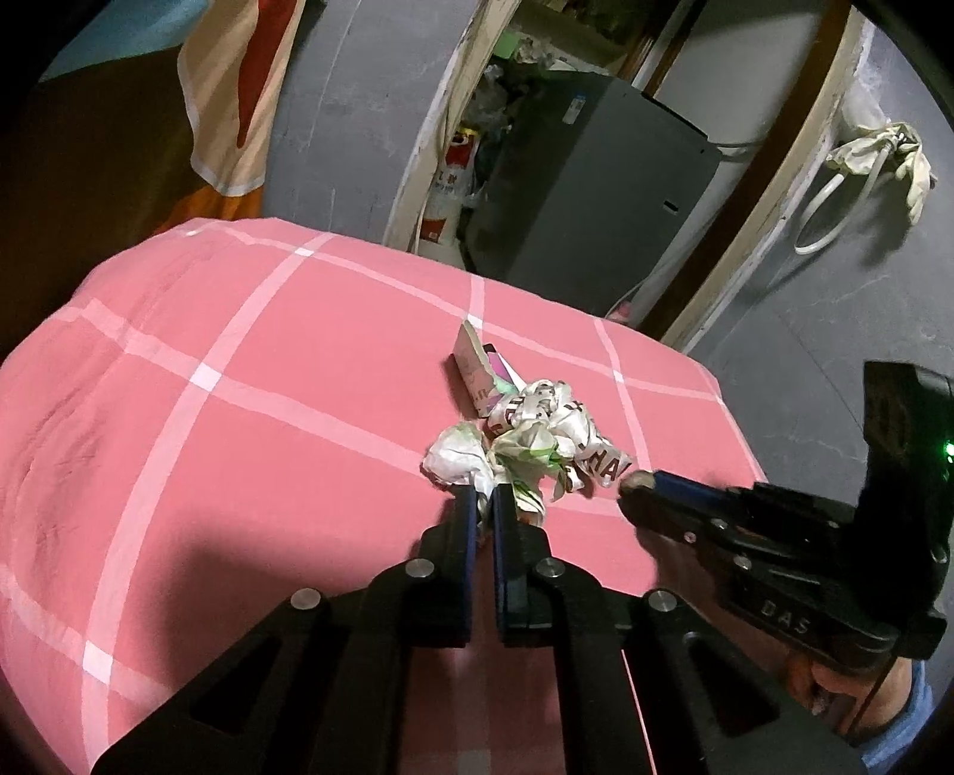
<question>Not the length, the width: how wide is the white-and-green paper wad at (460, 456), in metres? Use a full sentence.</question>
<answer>The white-and-green paper wad at (460, 456) is approximately 0.023 m in width.</answer>
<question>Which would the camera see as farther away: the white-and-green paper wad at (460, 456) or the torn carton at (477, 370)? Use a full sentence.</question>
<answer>In terms of distance to the camera, between the white-and-green paper wad at (460, 456) and the torn carton at (477, 370) the larger belongs to the torn carton.</answer>
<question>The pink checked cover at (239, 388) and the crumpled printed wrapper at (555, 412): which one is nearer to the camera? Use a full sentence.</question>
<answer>The pink checked cover at (239, 388) and the crumpled printed wrapper at (555, 412) differ in depth, and the closer of them is the pink checked cover.</answer>
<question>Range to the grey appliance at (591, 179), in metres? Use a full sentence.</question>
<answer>The grey appliance at (591, 179) lies at roughly 0.810 m from the camera.</answer>
